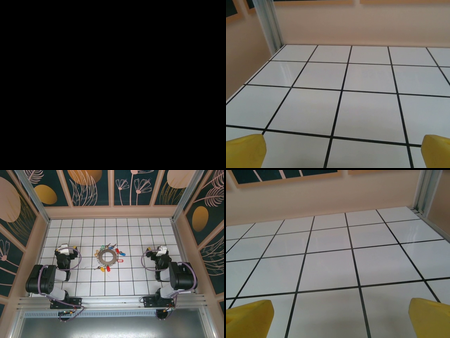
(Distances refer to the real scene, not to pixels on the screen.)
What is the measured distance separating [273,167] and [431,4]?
483mm

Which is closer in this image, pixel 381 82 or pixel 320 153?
pixel 320 153

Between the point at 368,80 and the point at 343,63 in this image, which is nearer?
the point at 368,80

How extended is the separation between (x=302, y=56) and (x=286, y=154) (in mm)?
270

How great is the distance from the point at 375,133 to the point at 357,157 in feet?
0.141

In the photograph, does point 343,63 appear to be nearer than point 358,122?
No

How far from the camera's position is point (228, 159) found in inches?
2.64

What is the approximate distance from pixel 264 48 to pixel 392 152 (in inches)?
17.68

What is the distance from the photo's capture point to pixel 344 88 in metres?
0.298

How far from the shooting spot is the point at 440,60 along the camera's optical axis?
0.357 metres

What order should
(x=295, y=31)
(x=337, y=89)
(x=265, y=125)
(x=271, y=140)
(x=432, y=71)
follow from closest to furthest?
(x=271, y=140)
(x=265, y=125)
(x=337, y=89)
(x=432, y=71)
(x=295, y=31)

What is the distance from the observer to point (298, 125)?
0.769ft

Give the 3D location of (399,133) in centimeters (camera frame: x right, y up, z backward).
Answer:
(8.4, -6.8, -21.3)

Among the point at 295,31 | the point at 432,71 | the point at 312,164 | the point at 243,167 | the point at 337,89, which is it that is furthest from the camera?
the point at 295,31

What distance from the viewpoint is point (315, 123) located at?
0.236m

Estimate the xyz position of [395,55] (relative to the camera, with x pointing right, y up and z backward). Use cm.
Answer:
(14.2, 7.0, -38.8)

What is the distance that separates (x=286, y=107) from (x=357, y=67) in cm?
17.7

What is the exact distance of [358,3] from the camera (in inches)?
16.63

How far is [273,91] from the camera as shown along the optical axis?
303 mm

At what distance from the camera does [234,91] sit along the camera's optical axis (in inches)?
14.19

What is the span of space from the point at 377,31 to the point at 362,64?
158 mm

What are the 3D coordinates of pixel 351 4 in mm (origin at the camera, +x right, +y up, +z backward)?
(36, 217, -427)

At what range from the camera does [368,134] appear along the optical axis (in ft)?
0.704
